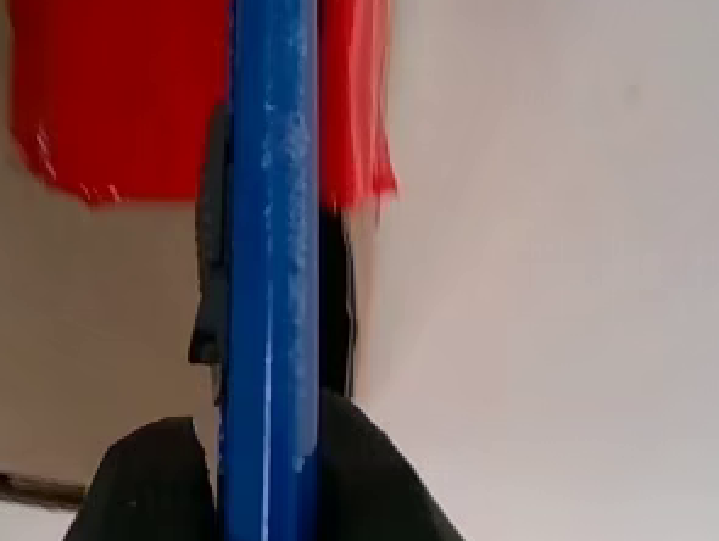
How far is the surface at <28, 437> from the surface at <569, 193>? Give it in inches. About 4.2 inches
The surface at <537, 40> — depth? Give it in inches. About 7.2 inches
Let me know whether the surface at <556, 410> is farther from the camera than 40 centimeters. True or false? False
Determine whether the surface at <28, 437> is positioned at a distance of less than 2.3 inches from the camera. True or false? False
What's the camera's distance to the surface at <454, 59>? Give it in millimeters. About 186 millimeters
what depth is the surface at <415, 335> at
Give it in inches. About 7.4 inches
